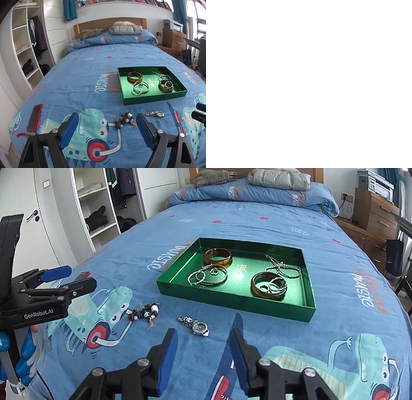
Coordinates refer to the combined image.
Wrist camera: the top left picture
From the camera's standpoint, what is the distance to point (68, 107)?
1.019 ft

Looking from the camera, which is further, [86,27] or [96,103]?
[86,27]

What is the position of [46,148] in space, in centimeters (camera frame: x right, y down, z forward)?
(-20.1, 21.2, 17.5)

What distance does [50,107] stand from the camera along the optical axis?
1.079ft

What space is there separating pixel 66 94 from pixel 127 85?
0.936 ft

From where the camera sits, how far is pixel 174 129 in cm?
16.1

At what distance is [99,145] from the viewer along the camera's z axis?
0.186 meters

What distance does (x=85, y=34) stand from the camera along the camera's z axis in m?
1.209

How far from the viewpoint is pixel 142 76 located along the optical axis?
0.392 metres

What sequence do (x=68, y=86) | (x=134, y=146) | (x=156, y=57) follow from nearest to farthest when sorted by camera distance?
(x=134, y=146) → (x=68, y=86) → (x=156, y=57)

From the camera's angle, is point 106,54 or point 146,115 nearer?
point 146,115

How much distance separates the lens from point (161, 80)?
0.327 metres

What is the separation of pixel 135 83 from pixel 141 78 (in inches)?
1.89

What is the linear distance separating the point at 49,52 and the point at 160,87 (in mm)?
1583

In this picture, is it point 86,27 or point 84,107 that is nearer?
point 84,107

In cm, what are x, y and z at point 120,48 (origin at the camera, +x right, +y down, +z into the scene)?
(19.9, -41.9, 92.3)

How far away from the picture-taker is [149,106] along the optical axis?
24.9cm

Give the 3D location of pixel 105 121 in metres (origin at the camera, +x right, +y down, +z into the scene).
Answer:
(0.007, 0.115, 0.239)

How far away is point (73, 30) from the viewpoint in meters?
1.564

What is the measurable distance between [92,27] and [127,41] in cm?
84.9

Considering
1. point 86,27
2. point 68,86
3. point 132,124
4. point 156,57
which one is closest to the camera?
point 132,124

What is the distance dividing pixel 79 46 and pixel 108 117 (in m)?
1.309

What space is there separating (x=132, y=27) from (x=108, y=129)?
144.6 cm
